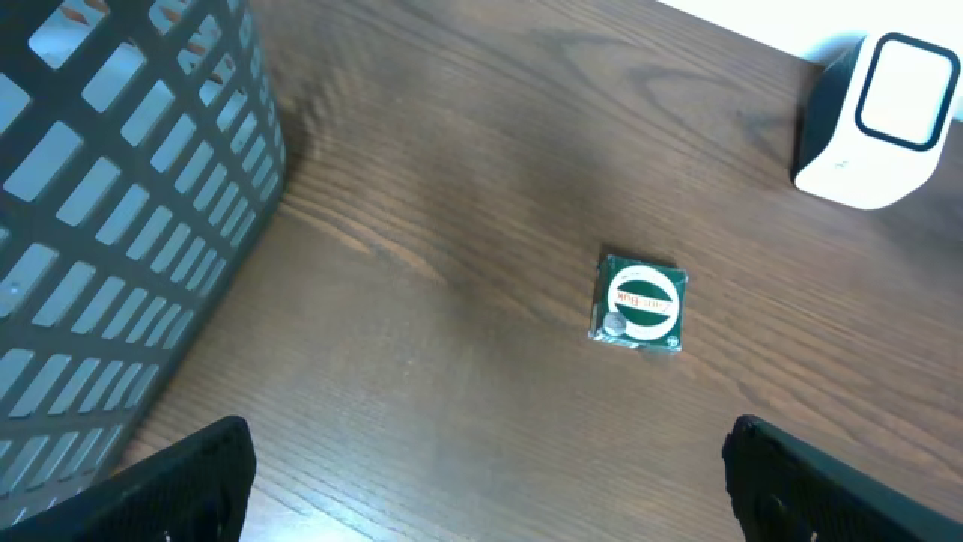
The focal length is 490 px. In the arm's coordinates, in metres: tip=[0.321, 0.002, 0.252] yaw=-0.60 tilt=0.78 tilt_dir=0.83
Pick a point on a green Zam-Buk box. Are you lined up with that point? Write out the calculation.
Green Zam-Buk box: pixel (640, 288)
Going straight down, the gripper lands at: (428, 434)
Gap right in the image ≈ 0.152 m
Gap up in the image ≈ 0.106 m
Image right, in the arm's axes = (cos(yaw), sin(yaw)) = (cos(-0.60), sin(-0.60)) = (0.825, -0.565)
Image up, in the arm's axes = (-sin(yaw), cos(yaw)) = (0.565, 0.825)
Move = gap right × image right + gap up × image up = 0.152 × (0.825, -0.565) + 0.106 × (0.565, 0.825) = (0.185, 0.002) m
Goal = tip + move = (0.321, 0.002) + (0.185, 0.002) = (0.506, 0.004) m
Length of the move = √(0.185² + 0.002²) = 0.185 m
Lined up (within 0.02 m)? 0.185 ≥ 0.02, so no
